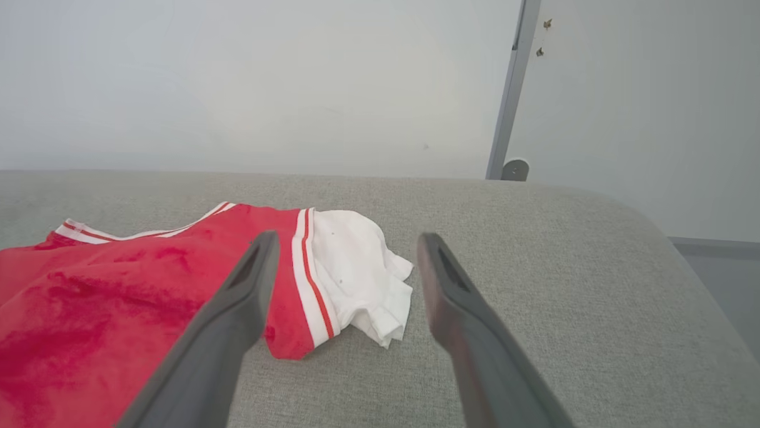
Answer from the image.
[request] If you had to point to where the garment near x=27, y=351 is, would you point right or left of centre? Return JSON.
[reply] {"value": "left"}
[request] Pushing the garment near x=27, y=351 from its right side in the image, would it travel toward the edge or the middle of the photo? Return JSON.
[reply] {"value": "the edge"}
